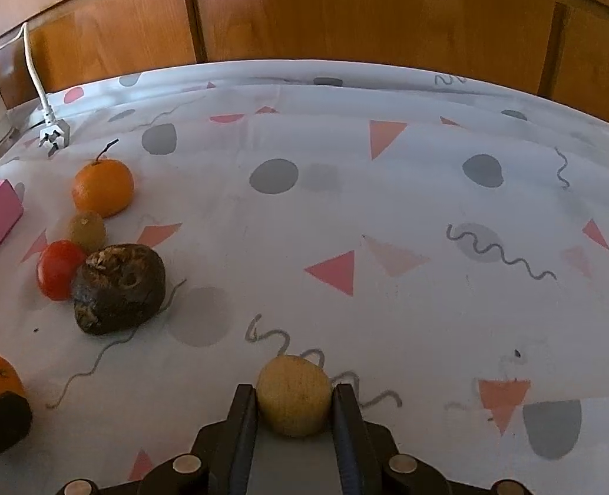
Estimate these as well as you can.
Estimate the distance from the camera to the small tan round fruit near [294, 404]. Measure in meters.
0.100 m

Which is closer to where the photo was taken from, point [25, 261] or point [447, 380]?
point [447, 380]

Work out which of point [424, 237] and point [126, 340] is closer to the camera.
point [126, 340]

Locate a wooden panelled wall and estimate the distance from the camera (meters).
[360, 5], 0.301 m

